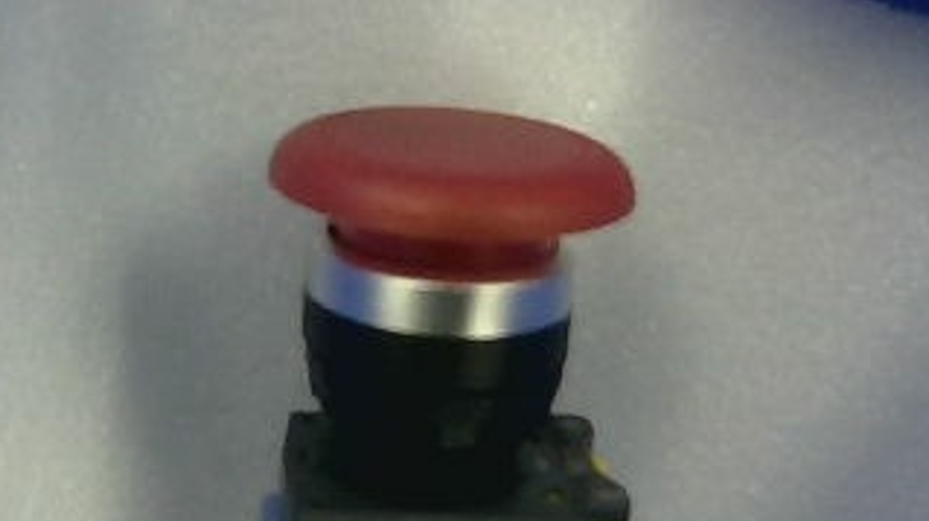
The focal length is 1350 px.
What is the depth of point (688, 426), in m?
0.175
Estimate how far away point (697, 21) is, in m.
0.166
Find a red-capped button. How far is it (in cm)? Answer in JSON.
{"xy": [420, 187], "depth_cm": 13.9}
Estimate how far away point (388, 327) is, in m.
0.141
